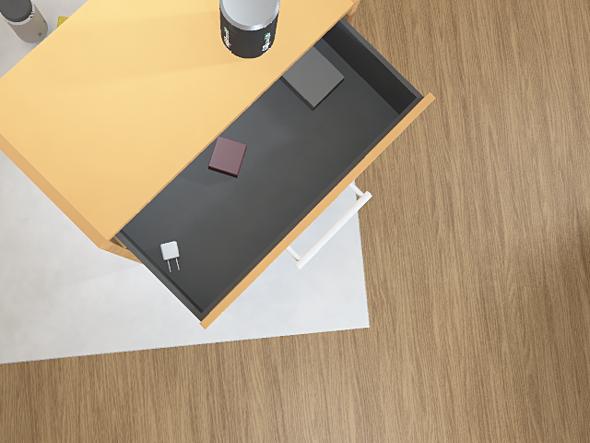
Q: Give me the range from the camera to the plug at pixel (171, 252). (Unit: cm) Number only.
A: 103.4
Q: The can at pixel (248, 26) or the block at pixel (227, 156): which one is farther away from the camera?
A: block
Q: How far away from the viewer does the jar at pixel (24, 19) sit? (Unit: cm) Number only.
A: 127.4
Q: I'd like the distance from the camera to point (90, 126). (Unit: cm) Number only.
A: 92.2
Q: Is the gap between the camera and point (373, 28) smaller than 100 centimetres? Write 1 for yes and 0 for no.
A: 0
